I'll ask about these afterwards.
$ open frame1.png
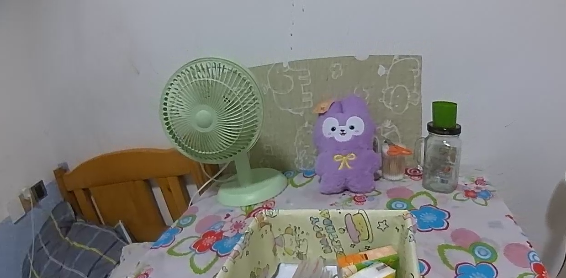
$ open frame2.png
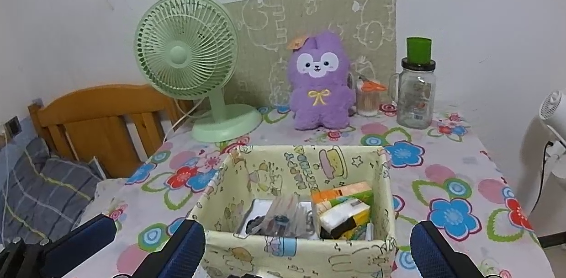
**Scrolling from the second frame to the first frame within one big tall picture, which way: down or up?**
up

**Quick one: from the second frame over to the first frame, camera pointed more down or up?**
up

